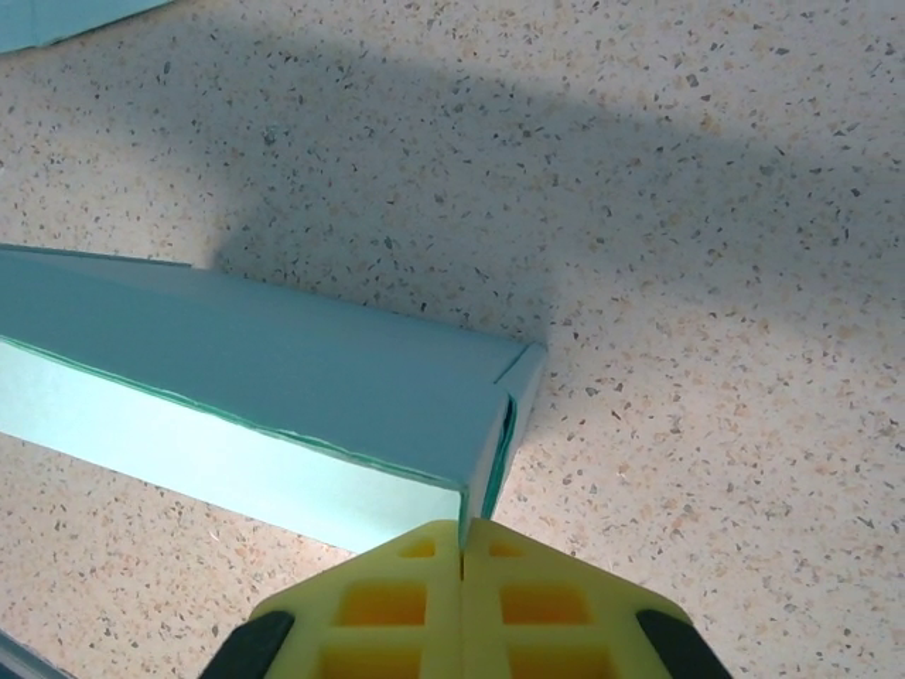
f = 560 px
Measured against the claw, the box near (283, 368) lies left.
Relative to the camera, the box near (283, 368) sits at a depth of 0.114 metres.
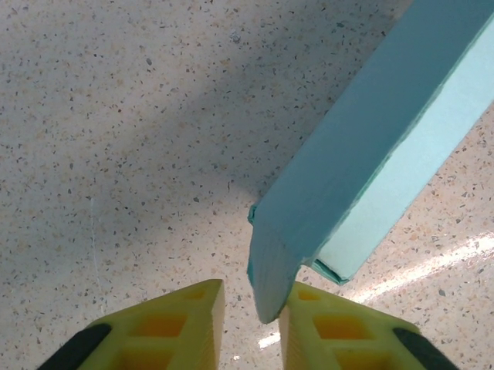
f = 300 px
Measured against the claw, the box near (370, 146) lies right.
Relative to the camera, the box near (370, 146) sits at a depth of 0.075 metres.
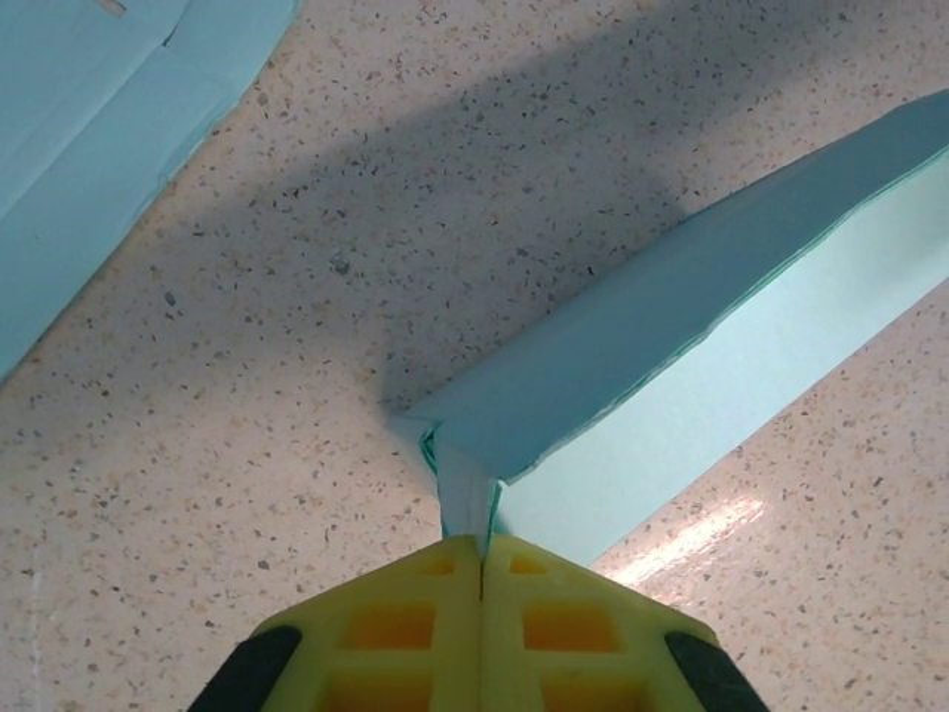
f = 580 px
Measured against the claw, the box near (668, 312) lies right.
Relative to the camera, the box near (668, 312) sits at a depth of 0.120 metres.
